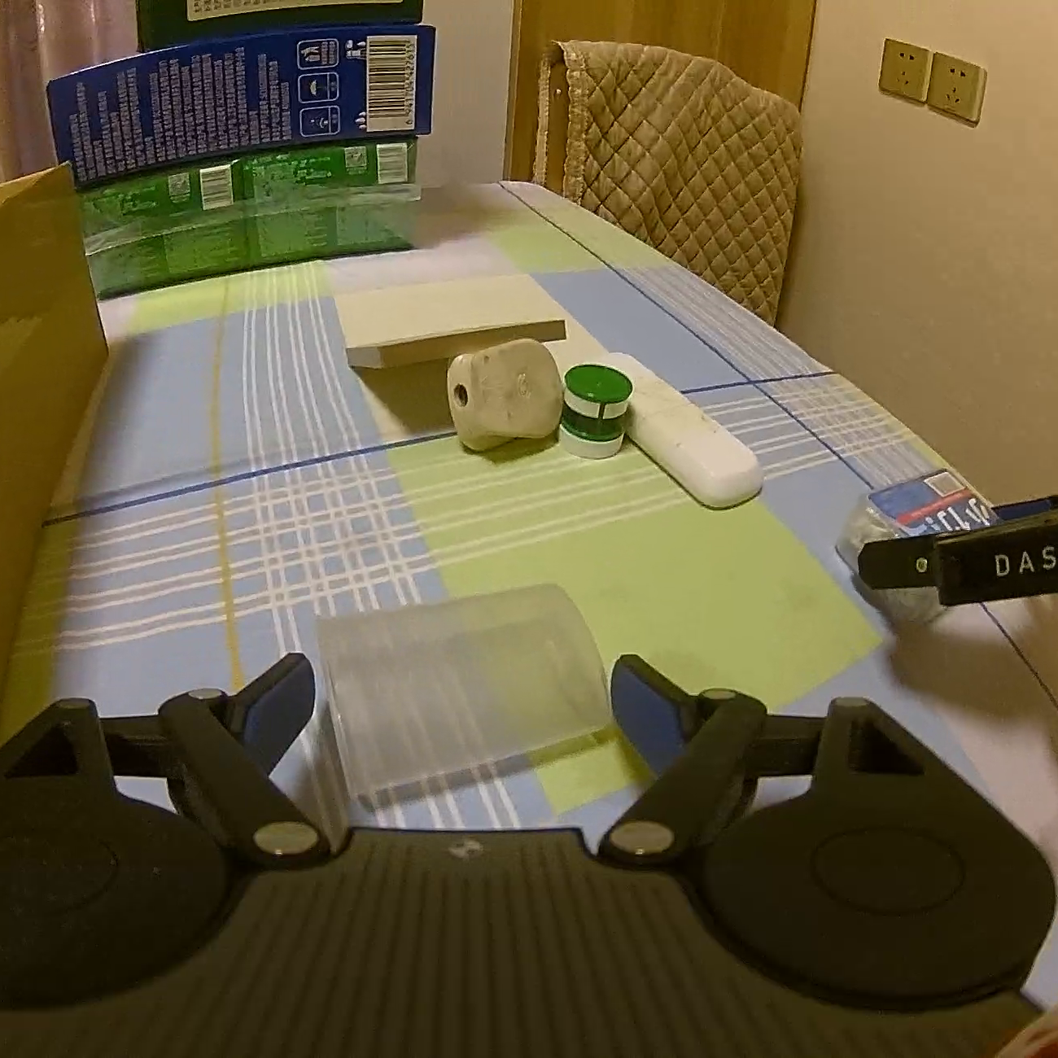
In the real world, how long is the small green-lidded jar, in centimeters?
Answer: 4.3cm
What's the small green-lidded jar's width, in centimeters?
Answer: 2.7cm
distance camera the small green-lidded jar
In centimeters, please.
Answer: 25.3cm
